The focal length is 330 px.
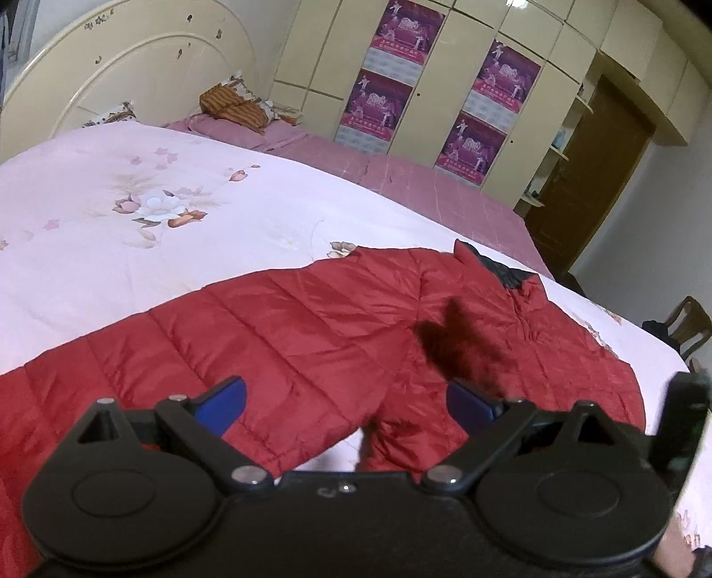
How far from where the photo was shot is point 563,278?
9.056 feet

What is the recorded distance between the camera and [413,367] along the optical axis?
0.25 meters

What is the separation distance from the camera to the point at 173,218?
31.2cm

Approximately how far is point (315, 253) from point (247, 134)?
1202 millimetres

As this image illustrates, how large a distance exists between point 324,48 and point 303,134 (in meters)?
0.71

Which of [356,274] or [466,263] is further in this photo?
[466,263]

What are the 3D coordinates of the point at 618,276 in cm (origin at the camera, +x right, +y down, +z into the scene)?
(232.7, -22.2, 213.3)

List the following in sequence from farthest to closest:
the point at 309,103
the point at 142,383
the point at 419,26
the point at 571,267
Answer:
1. the point at 571,267
2. the point at 309,103
3. the point at 419,26
4. the point at 142,383

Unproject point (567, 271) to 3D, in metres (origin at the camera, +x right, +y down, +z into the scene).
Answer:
(2.204, -0.307, 2.783)

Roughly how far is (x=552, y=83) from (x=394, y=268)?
2.19m

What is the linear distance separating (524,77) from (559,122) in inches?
15.37

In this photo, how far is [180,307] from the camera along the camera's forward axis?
217 mm

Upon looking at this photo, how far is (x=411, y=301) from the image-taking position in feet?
1.00

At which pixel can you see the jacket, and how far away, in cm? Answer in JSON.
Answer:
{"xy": [311, 329], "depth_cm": 23.4}

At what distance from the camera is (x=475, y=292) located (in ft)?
1.18

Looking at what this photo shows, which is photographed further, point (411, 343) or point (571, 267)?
point (571, 267)

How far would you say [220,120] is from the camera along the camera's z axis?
125.1 cm

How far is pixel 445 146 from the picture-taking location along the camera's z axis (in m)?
1.96
